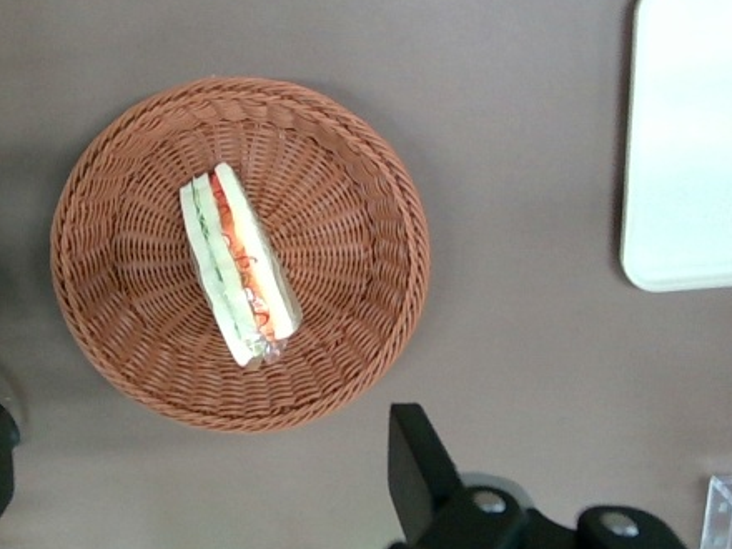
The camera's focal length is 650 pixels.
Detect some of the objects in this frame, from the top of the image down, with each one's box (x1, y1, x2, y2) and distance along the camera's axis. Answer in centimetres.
brown wicker basket: [52, 78, 429, 431]; 53.3 cm
wrapped sandwich: [180, 163, 303, 366]; 44.5 cm

